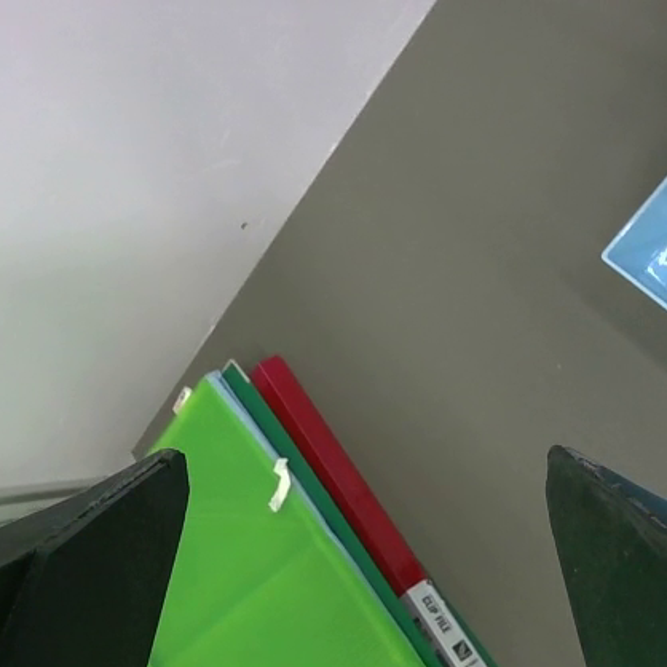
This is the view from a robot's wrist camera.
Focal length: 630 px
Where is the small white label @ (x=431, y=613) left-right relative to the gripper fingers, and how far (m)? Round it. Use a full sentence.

The lateral move that lines the hand up with the small white label @ (x=431, y=613) is 0.05 m to the right.

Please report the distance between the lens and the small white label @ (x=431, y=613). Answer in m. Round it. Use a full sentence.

The camera depth at the small white label @ (x=431, y=613) is 0.44 m.

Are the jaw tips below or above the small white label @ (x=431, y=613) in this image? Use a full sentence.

The jaw tips appear above the small white label @ (x=431, y=613) in the image.

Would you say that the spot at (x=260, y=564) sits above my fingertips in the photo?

No.

